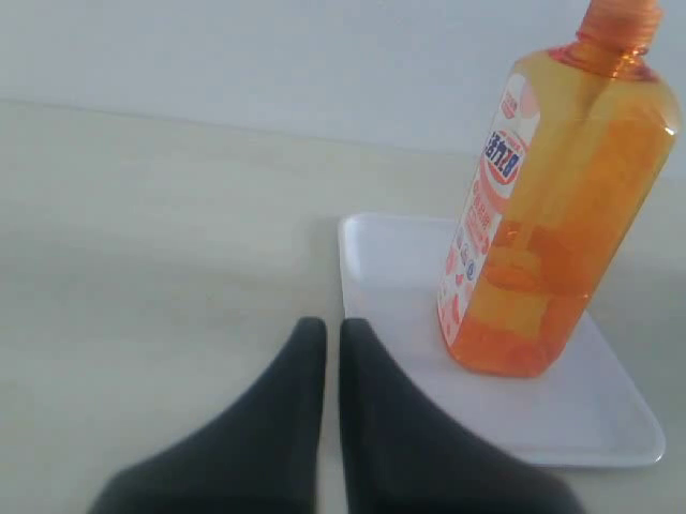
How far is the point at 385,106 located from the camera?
64.7 cm

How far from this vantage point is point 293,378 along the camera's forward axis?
0.314ft

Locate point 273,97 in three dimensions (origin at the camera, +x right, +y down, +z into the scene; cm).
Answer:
(-8.1, -16.3, 63.8)

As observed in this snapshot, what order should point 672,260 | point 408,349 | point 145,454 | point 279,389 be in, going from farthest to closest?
point 672,260 > point 408,349 > point 145,454 > point 279,389

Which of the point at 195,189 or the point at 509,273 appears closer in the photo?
the point at 509,273

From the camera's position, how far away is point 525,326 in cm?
34.5

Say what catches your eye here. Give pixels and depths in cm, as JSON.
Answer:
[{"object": "white tray", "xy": [600, 412], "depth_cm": 34.9}]

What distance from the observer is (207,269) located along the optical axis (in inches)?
16.80

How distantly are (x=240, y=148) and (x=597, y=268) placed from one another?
0.423m

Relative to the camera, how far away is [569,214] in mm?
300

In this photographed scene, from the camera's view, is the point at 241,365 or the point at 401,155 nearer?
the point at 241,365

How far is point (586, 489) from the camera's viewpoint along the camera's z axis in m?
0.301

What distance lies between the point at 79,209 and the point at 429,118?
16.01 inches

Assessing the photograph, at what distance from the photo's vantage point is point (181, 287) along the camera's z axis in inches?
15.93

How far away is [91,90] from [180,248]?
303mm

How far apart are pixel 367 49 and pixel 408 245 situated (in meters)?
0.256

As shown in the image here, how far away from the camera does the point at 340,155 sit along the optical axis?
63.9 cm

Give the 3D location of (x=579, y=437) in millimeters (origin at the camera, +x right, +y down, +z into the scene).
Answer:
(148, 127, 330)
